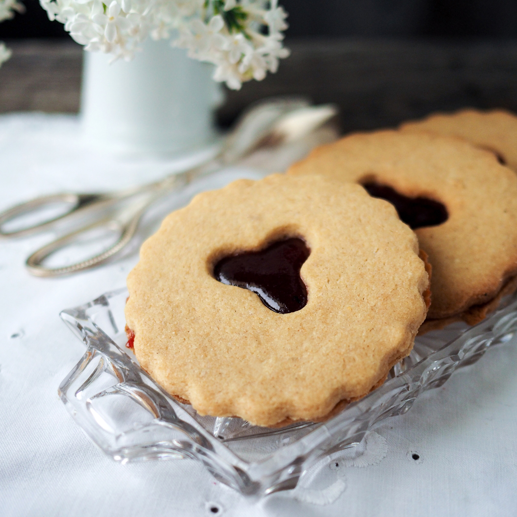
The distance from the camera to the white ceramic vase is 30.2 centimetres.
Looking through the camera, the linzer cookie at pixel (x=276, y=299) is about 20.4 centimetres away.
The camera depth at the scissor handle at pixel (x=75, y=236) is 26.2 centimetres.
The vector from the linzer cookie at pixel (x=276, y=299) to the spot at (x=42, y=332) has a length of 7.1 centimetres.
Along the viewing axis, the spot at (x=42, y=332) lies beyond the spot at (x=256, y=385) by 4.3 centimetres.
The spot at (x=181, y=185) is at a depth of 28.9 centimetres.
